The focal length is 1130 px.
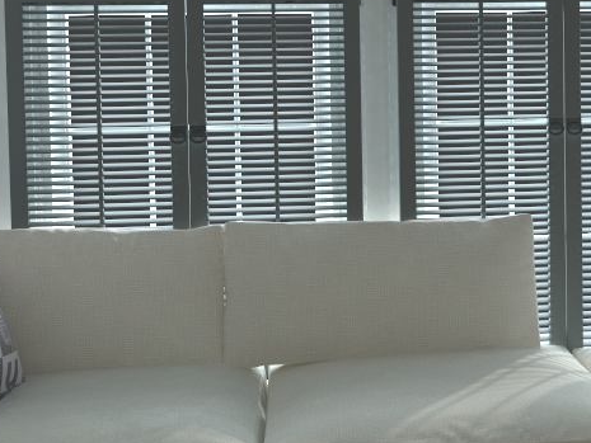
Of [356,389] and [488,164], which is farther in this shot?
[488,164]

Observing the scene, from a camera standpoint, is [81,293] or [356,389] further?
[81,293]

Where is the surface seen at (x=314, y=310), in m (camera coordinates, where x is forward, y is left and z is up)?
(2.75, -0.05, -0.21)

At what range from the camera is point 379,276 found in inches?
109

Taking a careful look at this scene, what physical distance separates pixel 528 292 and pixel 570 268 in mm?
178

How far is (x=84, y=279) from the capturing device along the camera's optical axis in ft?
9.08

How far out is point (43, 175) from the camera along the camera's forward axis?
2859mm

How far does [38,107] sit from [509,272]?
1249mm

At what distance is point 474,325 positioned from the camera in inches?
108

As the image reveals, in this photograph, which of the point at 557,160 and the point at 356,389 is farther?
the point at 557,160

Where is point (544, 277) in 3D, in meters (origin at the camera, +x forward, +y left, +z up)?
(2.90, -0.65, -0.15)

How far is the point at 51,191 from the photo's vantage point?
287 cm

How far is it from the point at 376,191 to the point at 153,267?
1.95 ft

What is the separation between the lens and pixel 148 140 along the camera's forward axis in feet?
9.36

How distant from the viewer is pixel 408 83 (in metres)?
2.83

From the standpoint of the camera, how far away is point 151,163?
9.41 ft

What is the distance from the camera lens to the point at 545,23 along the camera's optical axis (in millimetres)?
2818

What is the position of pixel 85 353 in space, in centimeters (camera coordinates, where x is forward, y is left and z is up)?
(276, 49, -31)

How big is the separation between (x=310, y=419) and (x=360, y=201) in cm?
71

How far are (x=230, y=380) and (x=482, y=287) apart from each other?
25.2 inches

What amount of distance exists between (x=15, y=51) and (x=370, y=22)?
87cm
